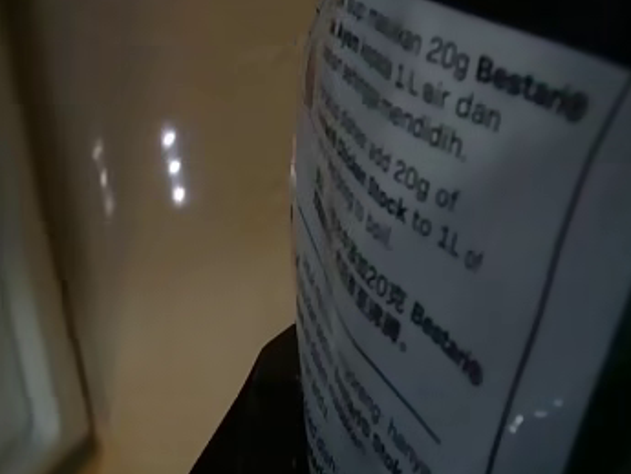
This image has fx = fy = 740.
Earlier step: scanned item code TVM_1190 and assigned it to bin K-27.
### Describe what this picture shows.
A dim, blurry close-up shows a product's pale label printed in several languages, in front of a glossy tan surface reflecting small bright lights.

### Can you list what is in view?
I can see a product with a pale printed label, a shiny tan surface with light reflections, a pale edge at the left, and dark shapes near the product.

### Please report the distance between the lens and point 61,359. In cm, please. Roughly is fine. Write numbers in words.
Sixty-two centimetres.

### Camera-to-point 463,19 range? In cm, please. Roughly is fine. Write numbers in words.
Six centimetres.

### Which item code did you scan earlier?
The item code I scanned was TVM_1190.

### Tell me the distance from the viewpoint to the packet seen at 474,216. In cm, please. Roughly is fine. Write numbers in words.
Six centimetres.

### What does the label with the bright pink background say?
The label's background is white or pale grey, not pink; its text includes cooking directions.

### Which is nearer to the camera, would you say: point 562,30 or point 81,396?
Point 562,30.

